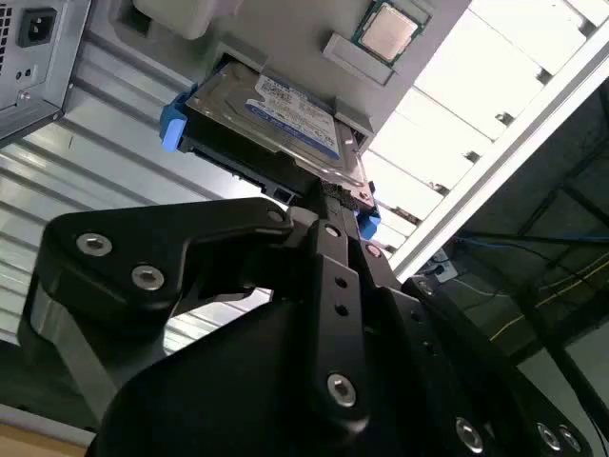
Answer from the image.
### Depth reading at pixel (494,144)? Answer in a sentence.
Relative to the camera, pixel (494,144) sits at a depth of 0.33 meters.

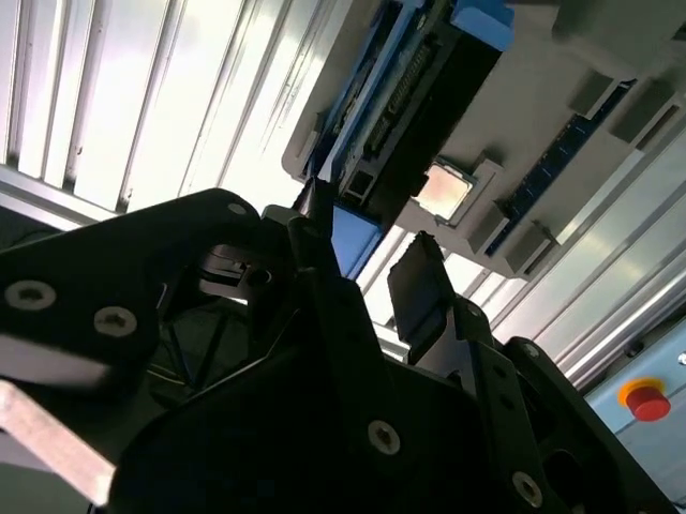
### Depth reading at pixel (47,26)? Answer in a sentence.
Relative to the camera, pixel (47,26) sits at a depth of 0.26 meters.

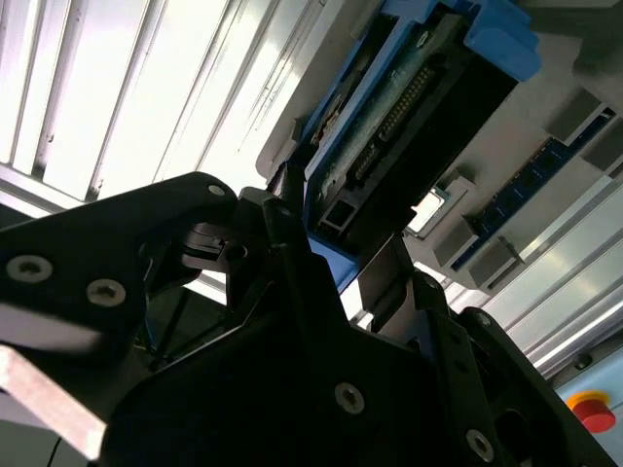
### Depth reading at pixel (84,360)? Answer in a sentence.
Relative to the camera, pixel (84,360) sits at a depth of 0.06 meters.

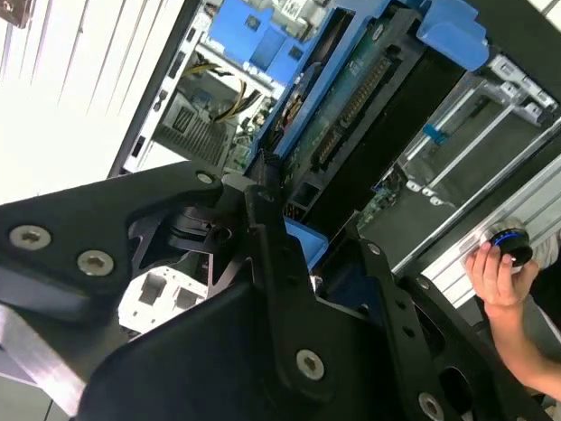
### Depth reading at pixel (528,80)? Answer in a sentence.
Relative to the camera, pixel (528,80) sits at a depth of 0.31 meters.

